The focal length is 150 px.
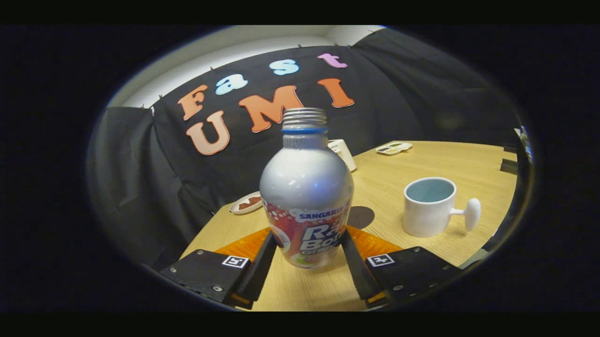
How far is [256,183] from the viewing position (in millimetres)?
838

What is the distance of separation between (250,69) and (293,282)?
1.008 m

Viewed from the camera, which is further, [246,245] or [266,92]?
[266,92]

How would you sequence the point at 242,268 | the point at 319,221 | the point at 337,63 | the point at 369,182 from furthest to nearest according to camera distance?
the point at 337,63
the point at 369,182
the point at 319,221
the point at 242,268

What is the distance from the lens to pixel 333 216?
9.3 cm

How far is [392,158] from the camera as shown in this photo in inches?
19.18

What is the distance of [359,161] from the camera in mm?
612

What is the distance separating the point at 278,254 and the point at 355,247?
0.220m

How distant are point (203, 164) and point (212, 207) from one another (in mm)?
300

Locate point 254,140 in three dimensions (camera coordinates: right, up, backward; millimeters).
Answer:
(-260, 203, -762)

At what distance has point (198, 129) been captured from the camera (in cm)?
69.4

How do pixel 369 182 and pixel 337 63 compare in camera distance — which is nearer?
pixel 369 182

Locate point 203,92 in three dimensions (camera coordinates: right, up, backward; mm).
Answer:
(-583, 551, -617)

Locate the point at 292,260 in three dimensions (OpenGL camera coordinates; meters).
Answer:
(-0.011, -0.092, -0.123)

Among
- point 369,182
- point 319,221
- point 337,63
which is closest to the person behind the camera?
point 319,221

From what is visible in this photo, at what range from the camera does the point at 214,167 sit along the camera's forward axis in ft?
2.560

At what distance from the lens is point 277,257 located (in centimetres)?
25.2

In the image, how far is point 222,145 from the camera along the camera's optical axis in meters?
0.746

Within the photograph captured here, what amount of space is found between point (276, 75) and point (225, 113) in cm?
36.1

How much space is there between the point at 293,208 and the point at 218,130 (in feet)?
2.725

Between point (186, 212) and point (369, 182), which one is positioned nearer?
point (369, 182)

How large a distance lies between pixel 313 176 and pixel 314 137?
0.027m

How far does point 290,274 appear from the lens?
0.204 m
